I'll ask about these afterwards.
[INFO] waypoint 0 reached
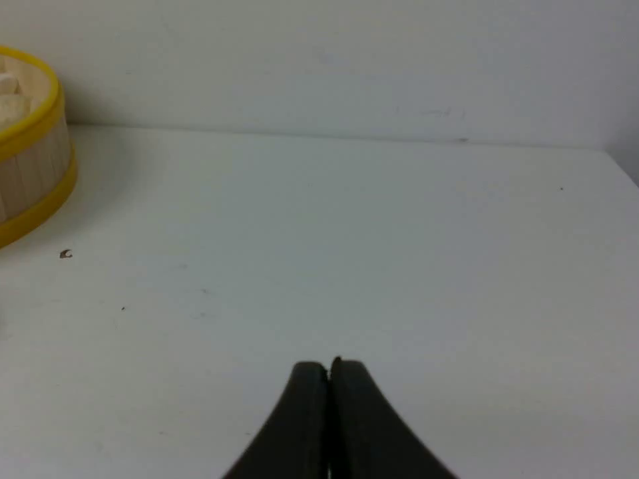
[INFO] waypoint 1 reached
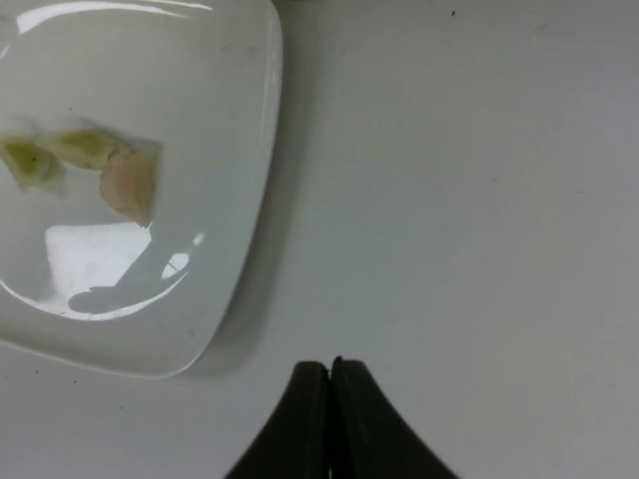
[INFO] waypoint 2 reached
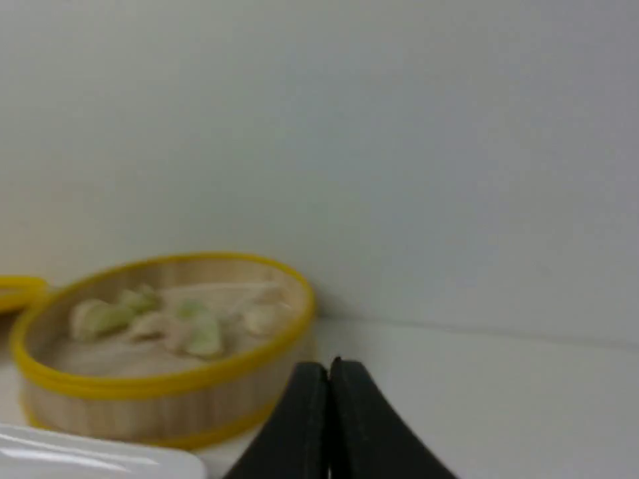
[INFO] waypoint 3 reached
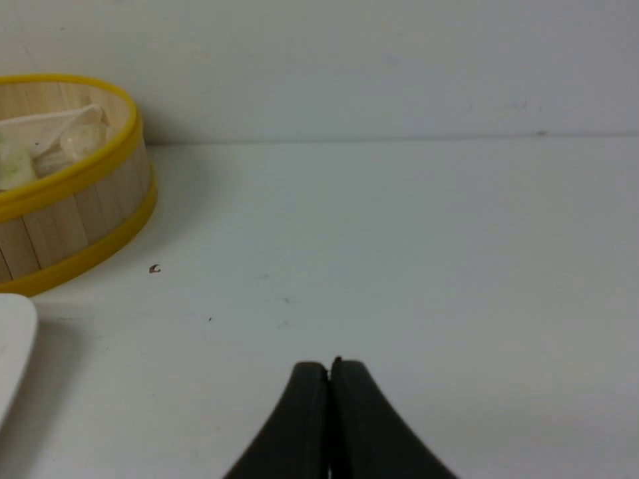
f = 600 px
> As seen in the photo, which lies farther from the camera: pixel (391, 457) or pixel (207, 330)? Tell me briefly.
The more distant is pixel (207, 330).
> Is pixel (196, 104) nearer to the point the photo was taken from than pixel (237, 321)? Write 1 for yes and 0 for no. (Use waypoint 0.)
0
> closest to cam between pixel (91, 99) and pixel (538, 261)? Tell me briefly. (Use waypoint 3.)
It's pixel (538, 261).
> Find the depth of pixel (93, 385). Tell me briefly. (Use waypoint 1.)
It's about 36.6 centimeters away.
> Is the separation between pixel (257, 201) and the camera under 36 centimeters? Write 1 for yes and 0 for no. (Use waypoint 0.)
0
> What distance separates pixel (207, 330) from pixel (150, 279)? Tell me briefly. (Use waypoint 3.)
It comes to 7.2 centimeters.
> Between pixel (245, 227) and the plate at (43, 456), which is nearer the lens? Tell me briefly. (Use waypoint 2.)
The plate at (43, 456).
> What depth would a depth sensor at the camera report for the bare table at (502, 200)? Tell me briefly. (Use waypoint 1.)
I'd say 32.1 centimeters.
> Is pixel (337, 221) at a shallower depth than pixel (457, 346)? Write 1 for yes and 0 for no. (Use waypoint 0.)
0
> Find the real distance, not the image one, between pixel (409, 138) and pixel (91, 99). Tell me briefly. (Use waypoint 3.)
Straight line: 30.0 centimeters.
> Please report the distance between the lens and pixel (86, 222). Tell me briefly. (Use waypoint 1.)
It's about 37.5 centimeters away.
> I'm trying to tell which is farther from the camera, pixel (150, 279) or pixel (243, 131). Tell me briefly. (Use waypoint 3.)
My answer is pixel (243, 131).
